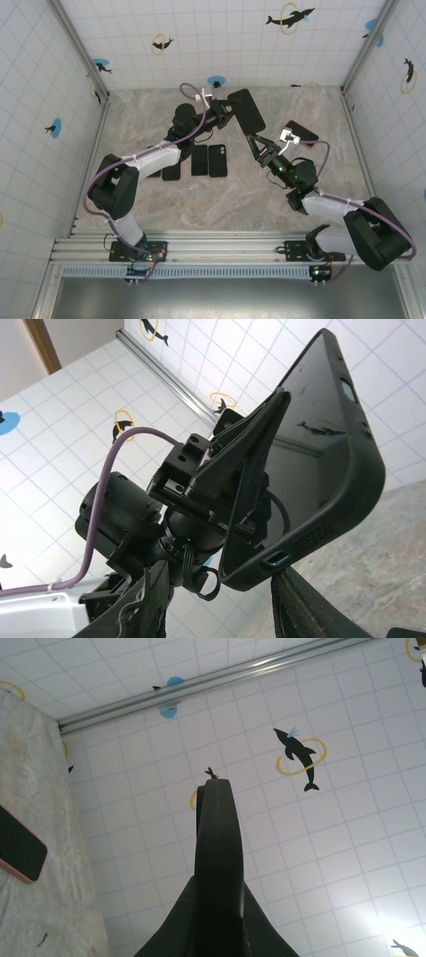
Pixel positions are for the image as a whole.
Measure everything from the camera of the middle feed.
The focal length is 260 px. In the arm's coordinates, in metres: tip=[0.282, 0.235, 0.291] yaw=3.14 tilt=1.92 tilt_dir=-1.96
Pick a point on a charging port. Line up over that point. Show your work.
Charging port: pixel (276, 559)
Going straight down, the gripper lands at: (225, 577)
Offset right in the picture ~ 0.018 m
Offset up in the picture ~ -0.018 m (measured in the arm's xy plane; from this camera angle, the point appears above the landing spot)
Picture right, in the arm's axes = (cos(yaw), sin(yaw)) = (cos(3.14), sin(3.14)) = (-1.000, 0.002)
Picture up, in the arm's axes = (-sin(yaw), cos(yaw)) = (-0.002, -1.000)
Move = offset right * picture right + offset up * picture up = 0.018 * (-1.000, 0.002) + (-0.018) * (-0.002, -1.000) = (-0.018, 0.018) m
Target = tip + move = (0.282, 0.235) + (-0.018, 0.018) = (0.264, 0.253) m
Distance to move = sqrt((-0.018)**2 + 0.018**2) = 0.025 m
Lined up before the move (within 0.02 m)? 0.025 >= 0.02, so no
